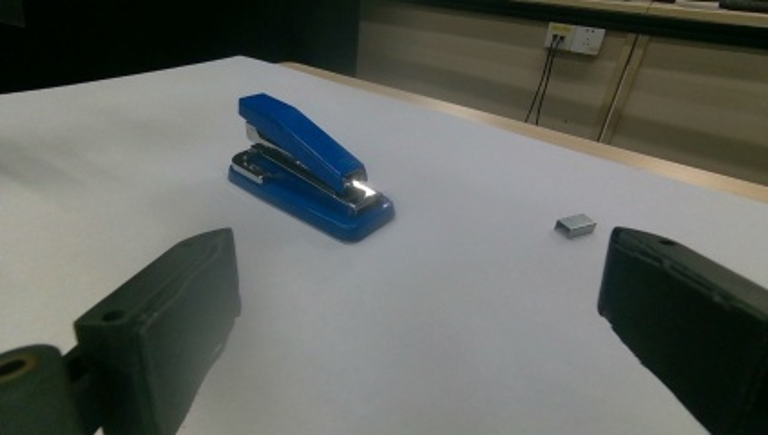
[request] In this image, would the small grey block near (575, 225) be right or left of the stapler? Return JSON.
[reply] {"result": "right"}
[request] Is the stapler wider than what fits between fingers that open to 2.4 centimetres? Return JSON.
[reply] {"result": true}
